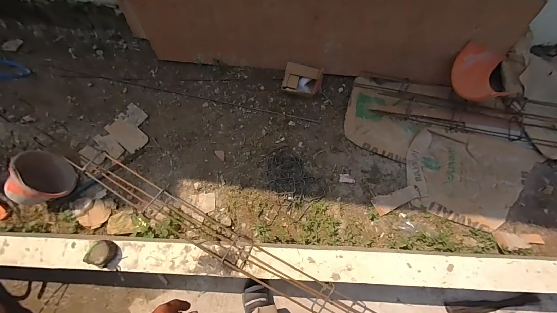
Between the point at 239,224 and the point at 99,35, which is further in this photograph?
the point at 99,35

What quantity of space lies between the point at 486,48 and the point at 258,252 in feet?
3.970

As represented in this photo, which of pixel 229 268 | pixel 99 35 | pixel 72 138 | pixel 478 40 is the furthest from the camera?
pixel 99 35

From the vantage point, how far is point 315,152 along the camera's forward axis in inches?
48.15

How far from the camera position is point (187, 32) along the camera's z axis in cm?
121.2

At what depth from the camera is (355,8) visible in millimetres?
1130

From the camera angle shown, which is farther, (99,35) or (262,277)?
(99,35)

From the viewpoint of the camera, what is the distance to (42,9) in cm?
128.5

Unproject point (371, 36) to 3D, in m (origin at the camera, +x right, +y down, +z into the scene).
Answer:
(0.437, -0.567, 1.189)

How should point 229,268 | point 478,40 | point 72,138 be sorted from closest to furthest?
1. point 229,268
2. point 478,40
3. point 72,138

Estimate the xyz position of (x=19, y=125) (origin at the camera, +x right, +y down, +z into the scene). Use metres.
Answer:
(-1.278, -0.155, 1.244)

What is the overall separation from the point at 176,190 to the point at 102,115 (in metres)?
0.568

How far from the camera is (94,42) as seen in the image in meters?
1.409

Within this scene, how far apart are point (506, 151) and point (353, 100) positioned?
700 mm

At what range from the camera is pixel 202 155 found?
48.82 inches

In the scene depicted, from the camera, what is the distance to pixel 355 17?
3.779ft

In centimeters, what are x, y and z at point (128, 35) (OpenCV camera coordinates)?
(-82.6, -66.7, 138.7)

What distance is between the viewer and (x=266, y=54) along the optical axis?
125.5 cm

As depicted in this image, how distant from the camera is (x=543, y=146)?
1.108 meters

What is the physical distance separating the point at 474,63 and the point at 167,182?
147.1cm

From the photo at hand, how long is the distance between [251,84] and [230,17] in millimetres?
312

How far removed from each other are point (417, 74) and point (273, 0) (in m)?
0.743

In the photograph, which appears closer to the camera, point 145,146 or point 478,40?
point 478,40
